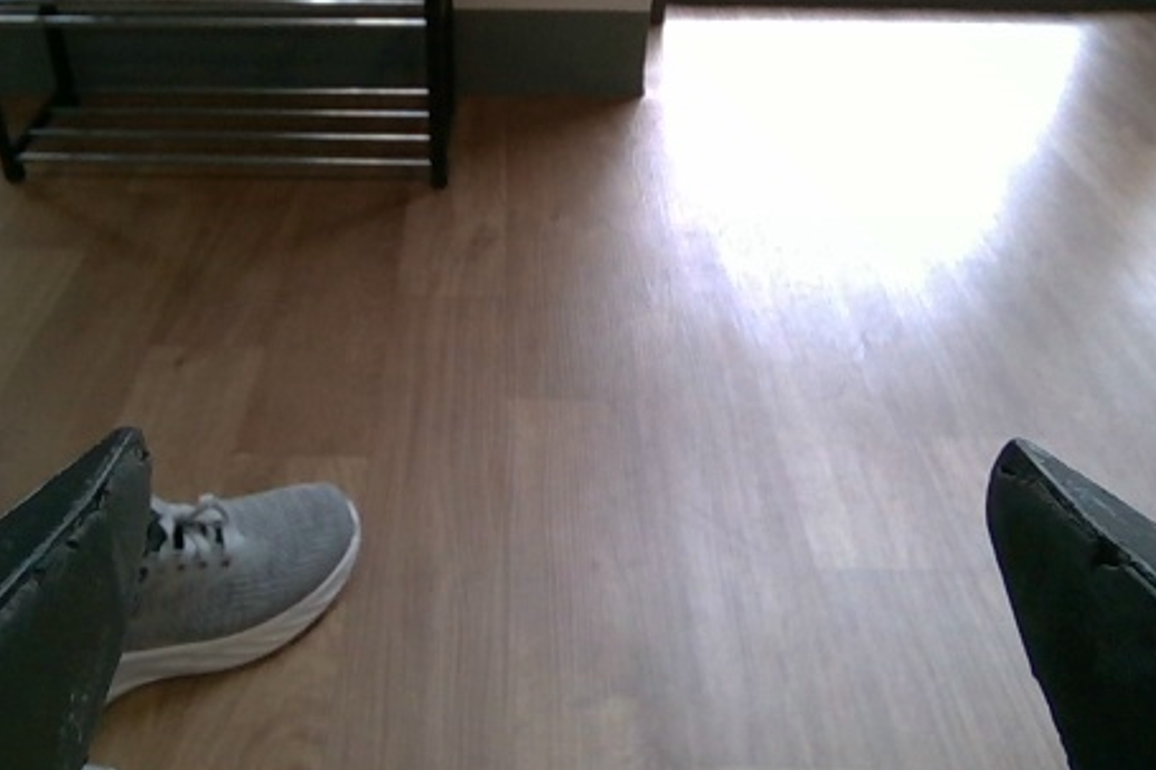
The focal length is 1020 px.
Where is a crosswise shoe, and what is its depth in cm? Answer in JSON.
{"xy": [242, 570], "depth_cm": 58.8}
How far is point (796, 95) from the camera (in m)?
1.282
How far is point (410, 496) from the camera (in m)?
0.727
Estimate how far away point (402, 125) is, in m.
1.203
